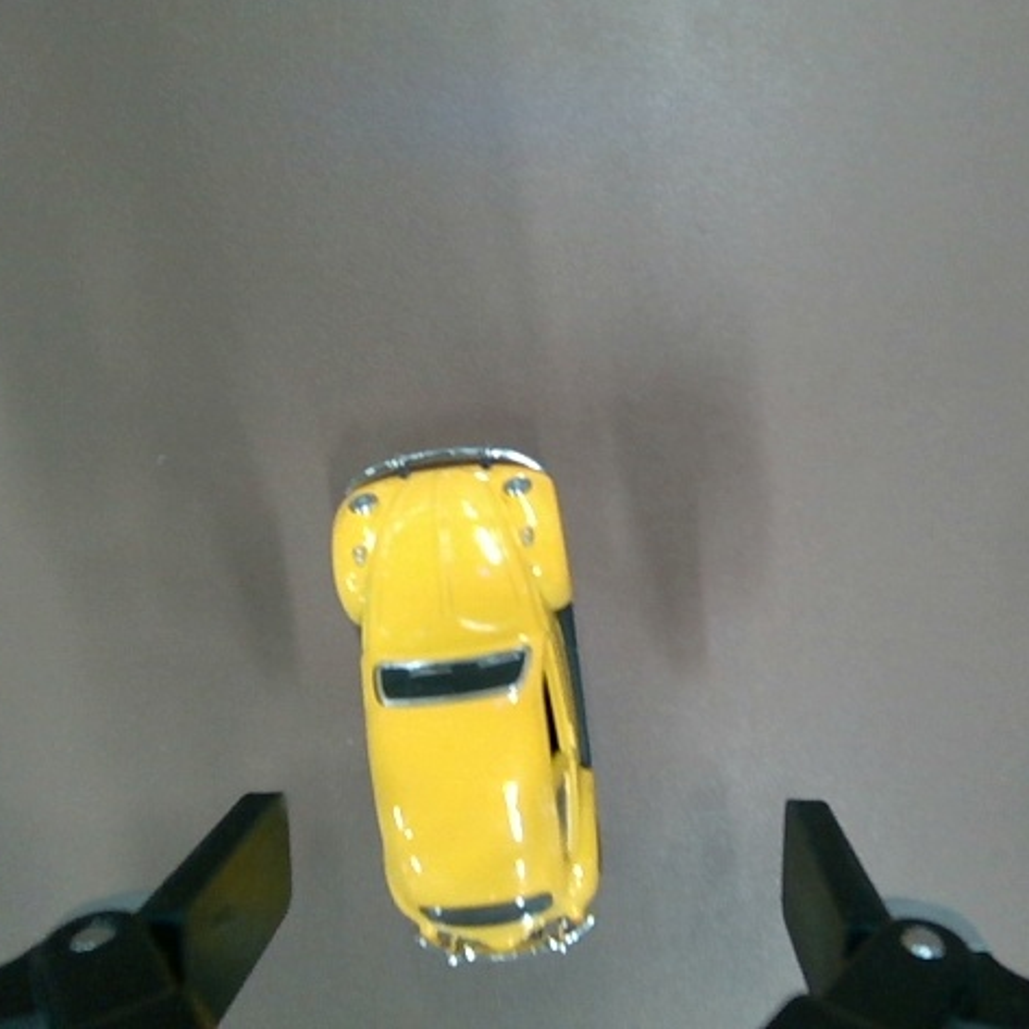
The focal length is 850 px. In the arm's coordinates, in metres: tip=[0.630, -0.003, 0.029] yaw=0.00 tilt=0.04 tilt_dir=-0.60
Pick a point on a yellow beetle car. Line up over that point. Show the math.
Yellow beetle car: at (470, 714)
Spot straight below the gripper: (543, 816)
Error right in the picture ≈ -0.013 m
Error up in the picture ≈ 0.024 m
Picture right, in the arm's axes = (cos(yaw), sin(yaw)) = (cos(0.00), sin(0.00)) = (1.000, 0.000)
Picture up, in the arm's axes = (-sin(yaw), cos(yaw)) = (0.000, 1.000)
Move = error right * picture right + error up * picture up = -0.013 * (1.000, 0.000) + 0.024 * (0.000, 1.000) = (-0.013, 0.024) m
Goal = tip + move = (0.630, -0.003) + (-0.013, 0.024) = (0.617, 0.021) m
Length of the move = sqrt((-0.013)^2 + 0.024^2) = 0.027 m
Lined up before moving (within 0.02 m)? 0.027 >= 0.02, so no
